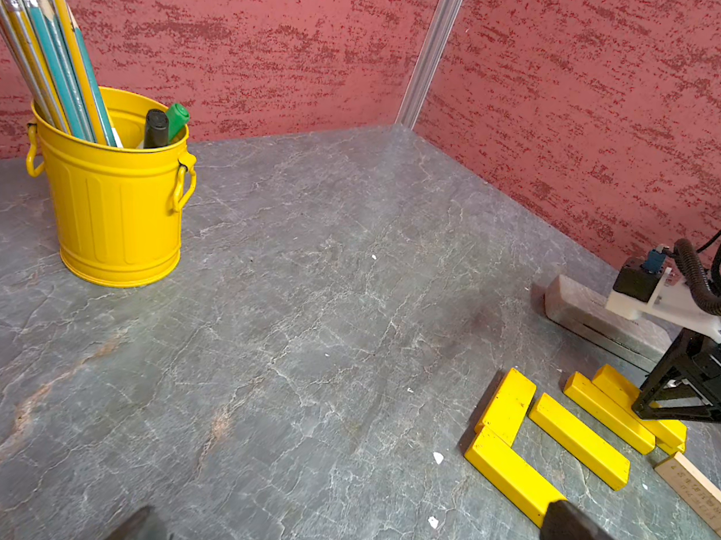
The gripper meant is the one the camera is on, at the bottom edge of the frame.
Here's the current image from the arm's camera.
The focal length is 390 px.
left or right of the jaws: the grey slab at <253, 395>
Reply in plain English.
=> To center on the grey slab at <253, 395>, the arm must translate left.
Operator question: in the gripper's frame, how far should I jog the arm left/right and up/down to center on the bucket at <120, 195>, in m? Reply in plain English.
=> Aligning the claw with the bucket at <120, 195> in the gripper's frame takes 0.165 m left and 0.029 m up.
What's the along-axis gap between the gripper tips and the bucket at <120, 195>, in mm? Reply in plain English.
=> The fingertips would come level with the bucket at <120, 195> after a forward move of 212 mm.
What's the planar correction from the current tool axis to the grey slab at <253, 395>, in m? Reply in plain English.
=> The alignment correction needed for the grey slab at <253, 395> in the end effector's frame is 0.078 m left and 0.106 m down.
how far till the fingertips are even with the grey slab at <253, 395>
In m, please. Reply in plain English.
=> Moving straight along its axis, the tool tip reaches the level of the grey slab at <253, 395> after 0.172 m.
